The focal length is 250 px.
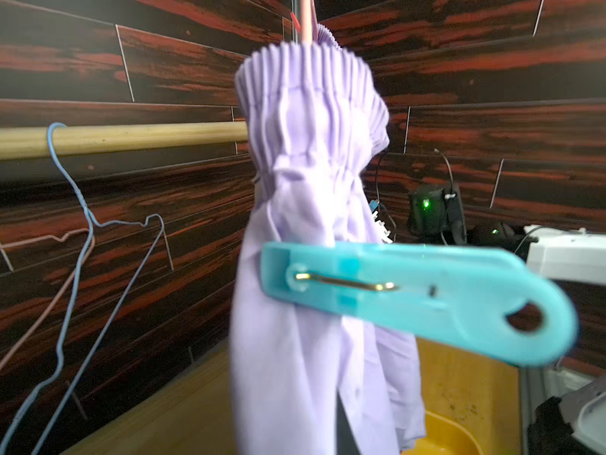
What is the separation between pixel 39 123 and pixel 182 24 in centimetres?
30.7

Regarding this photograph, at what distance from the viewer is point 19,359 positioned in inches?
16.33

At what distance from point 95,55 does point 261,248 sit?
0.53 meters

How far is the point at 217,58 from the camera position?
588 millimetres

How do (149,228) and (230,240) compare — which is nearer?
(149,228)

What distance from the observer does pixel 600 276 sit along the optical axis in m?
0.30

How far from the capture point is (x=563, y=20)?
18.48 inches

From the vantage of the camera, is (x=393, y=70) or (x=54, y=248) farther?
(x=393, y=70)

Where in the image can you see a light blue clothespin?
(406,291)

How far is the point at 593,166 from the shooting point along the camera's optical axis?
0.50 meters

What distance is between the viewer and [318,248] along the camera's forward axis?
79 millimetres

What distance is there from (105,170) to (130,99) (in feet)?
0.42

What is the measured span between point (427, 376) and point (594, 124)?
27.22 inches

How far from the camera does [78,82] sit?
0.41m

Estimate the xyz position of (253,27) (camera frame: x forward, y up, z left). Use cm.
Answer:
(65.3, 47.3, 12.3)

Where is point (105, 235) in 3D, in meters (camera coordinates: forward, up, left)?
(0.477, -0.014, 0.366)

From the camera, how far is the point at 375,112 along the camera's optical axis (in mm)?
112

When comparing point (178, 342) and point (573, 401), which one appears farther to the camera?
point (178, 342)
